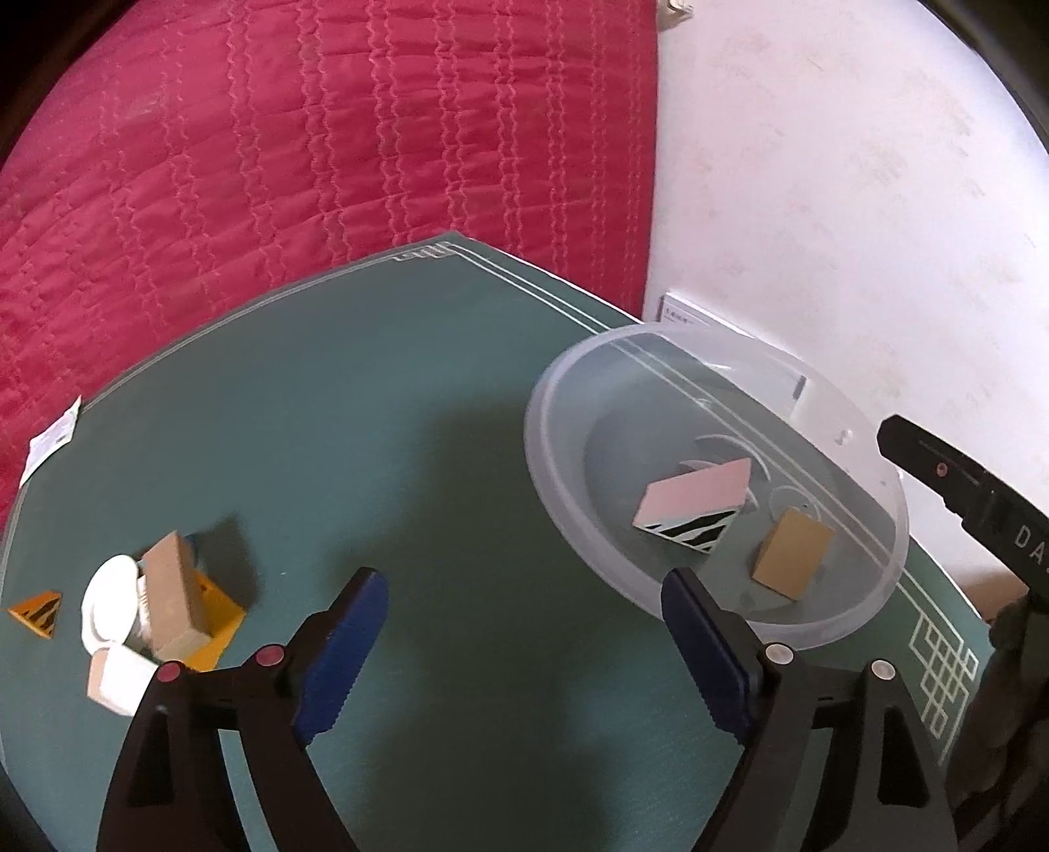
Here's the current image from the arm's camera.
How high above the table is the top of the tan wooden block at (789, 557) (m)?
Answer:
About 0.027 metres.
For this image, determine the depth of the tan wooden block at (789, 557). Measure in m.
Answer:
About 0.159 metres.
